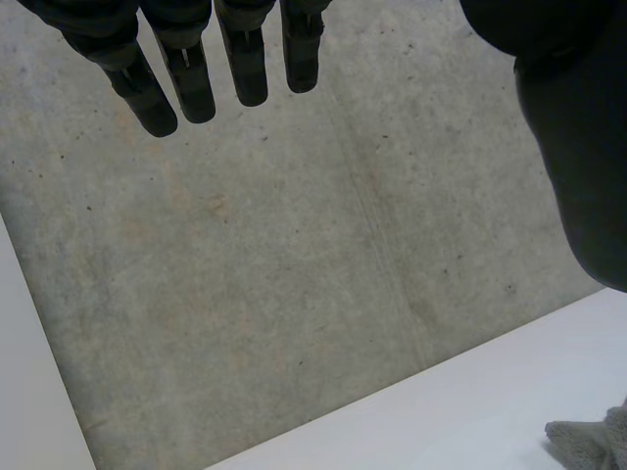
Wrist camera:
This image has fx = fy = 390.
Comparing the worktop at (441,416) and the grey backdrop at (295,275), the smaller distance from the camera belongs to the worktop.
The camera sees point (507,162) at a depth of 74.3 cm.
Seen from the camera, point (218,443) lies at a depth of 63.9 cm.
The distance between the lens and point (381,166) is 70.3 cm.
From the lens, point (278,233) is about 66.9 cm away.
